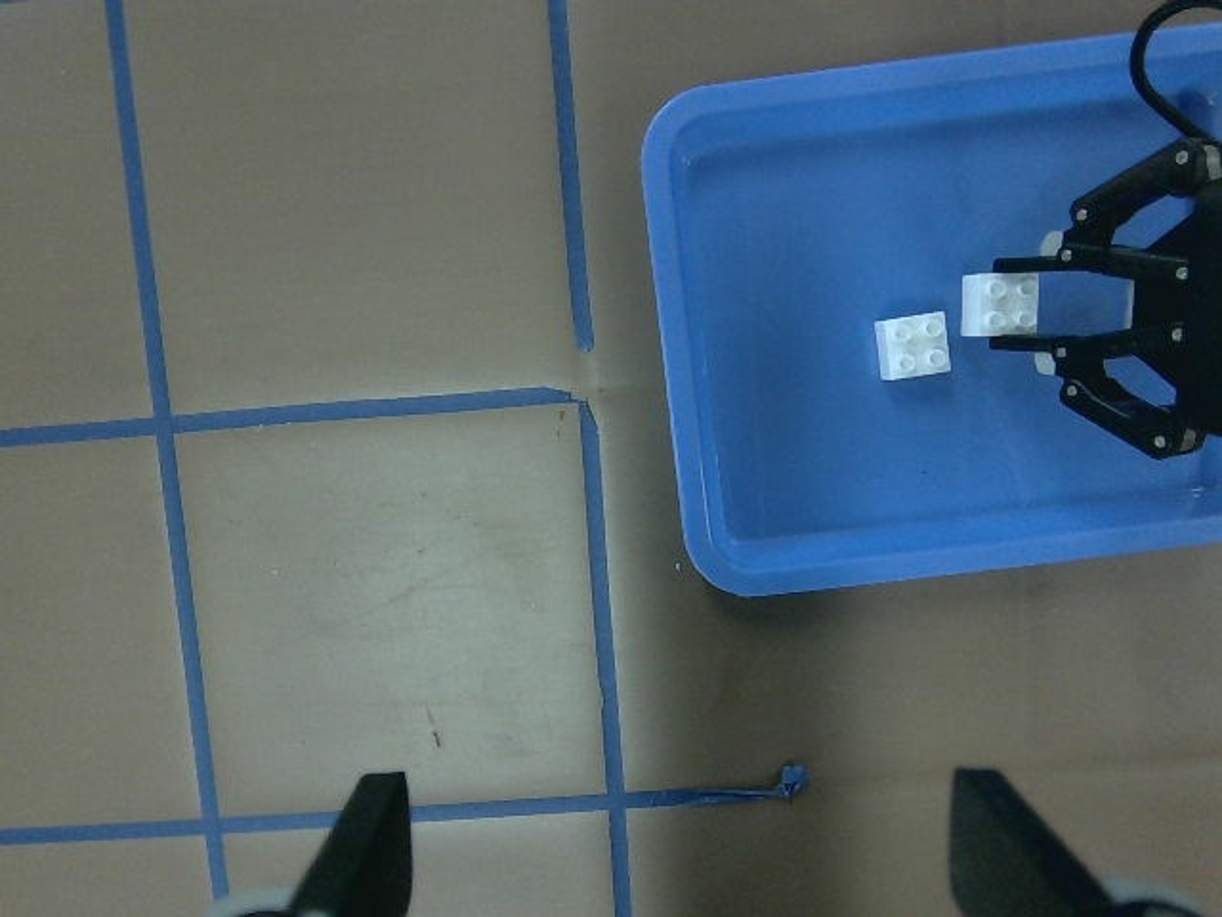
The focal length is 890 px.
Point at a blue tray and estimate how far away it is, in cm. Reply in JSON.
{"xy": [821, 205], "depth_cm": 48.2}
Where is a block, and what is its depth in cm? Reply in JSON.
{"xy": [913, 348], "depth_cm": 47.0}
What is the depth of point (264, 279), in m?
0.493
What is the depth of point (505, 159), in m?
0.484
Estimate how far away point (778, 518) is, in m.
0.501
